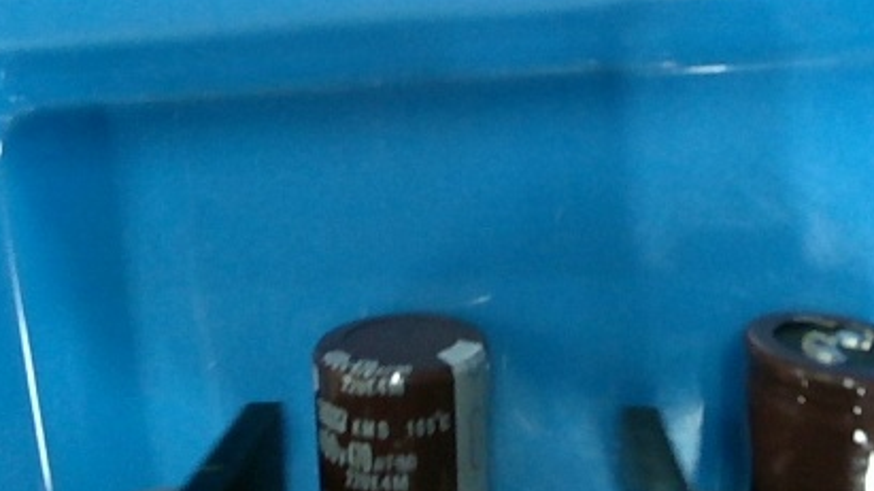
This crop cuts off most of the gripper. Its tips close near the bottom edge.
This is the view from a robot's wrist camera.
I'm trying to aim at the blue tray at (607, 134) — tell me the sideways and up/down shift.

1.1 in to the right / 2.7 in up

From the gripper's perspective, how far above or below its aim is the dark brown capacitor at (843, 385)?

1.2 in up

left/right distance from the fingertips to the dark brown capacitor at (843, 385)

2.5 in to the right

